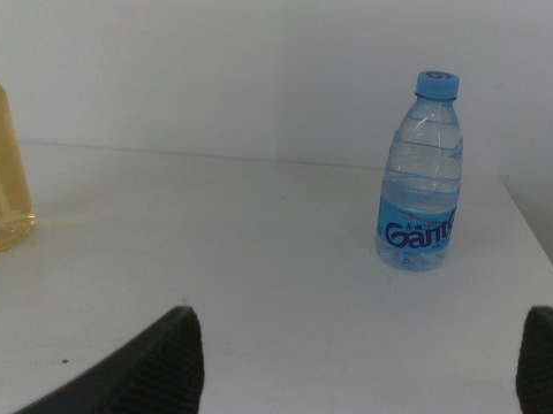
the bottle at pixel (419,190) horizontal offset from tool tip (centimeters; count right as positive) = 6.1
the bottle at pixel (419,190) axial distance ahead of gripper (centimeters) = 29.1
